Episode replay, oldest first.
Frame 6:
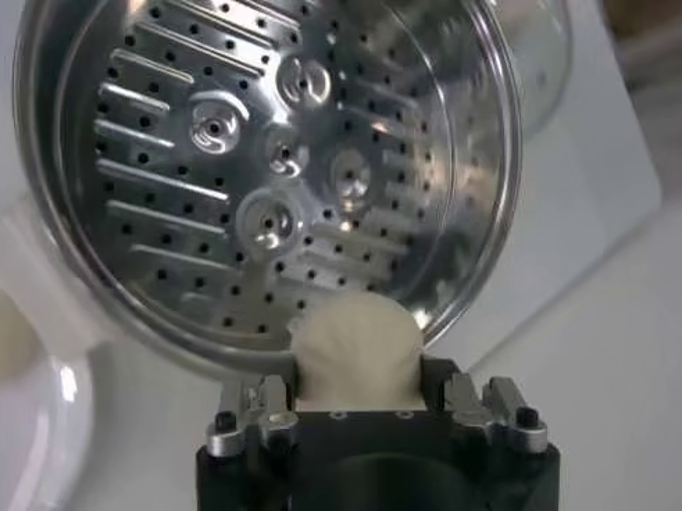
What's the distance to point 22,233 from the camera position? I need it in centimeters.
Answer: Approximately 22.7 centimetres.
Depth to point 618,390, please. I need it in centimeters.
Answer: The depth is 45.3 centimetres.
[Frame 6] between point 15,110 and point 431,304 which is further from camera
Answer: Point 431,304 is farther.
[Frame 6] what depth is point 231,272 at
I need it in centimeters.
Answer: I'd say 32.0 centimetres.
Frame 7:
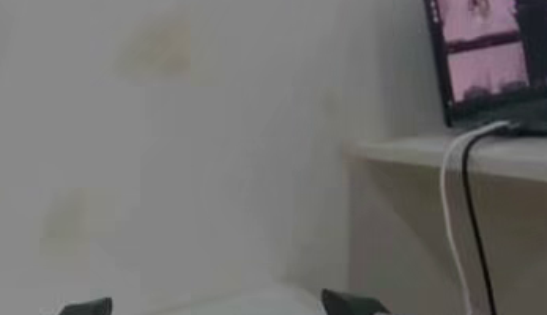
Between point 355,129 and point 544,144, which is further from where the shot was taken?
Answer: point 355,129
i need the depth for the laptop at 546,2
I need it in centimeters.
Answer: 73.6 centimetres from the camera.
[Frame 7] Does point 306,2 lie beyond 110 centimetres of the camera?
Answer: No.
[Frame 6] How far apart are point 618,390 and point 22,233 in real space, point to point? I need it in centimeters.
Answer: My estimate is 51.4 centimetres.
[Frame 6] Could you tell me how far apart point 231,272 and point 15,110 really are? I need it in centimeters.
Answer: The distance is about 15.5 centimetres.
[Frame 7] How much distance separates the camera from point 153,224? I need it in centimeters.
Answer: 63.4 centimetres.
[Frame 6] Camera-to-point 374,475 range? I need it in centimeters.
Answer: I'd estimate 12.7 centimetres.
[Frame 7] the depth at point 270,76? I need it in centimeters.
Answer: Roughly 68.3 centimetres from the viewpoint.
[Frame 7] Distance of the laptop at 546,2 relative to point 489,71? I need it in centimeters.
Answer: Around 13.1 centimetres.
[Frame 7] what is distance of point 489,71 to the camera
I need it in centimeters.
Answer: Somewhere near 69.5 centimetres.
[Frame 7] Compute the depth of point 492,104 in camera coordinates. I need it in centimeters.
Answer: Its depth is about 69.3 centimetres.
